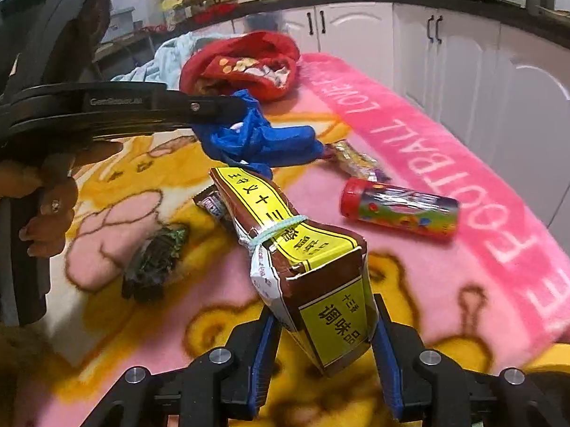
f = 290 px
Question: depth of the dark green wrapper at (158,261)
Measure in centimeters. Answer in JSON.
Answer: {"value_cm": 20.2}

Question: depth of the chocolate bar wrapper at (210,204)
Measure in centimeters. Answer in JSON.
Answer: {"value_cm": 24.7}

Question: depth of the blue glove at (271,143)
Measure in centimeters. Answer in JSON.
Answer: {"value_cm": 16.4}

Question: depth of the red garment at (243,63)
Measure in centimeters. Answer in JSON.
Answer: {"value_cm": 36.6}

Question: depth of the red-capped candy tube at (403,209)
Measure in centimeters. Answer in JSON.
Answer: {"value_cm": 20.6}

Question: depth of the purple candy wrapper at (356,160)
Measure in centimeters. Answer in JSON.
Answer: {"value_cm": 25.7}

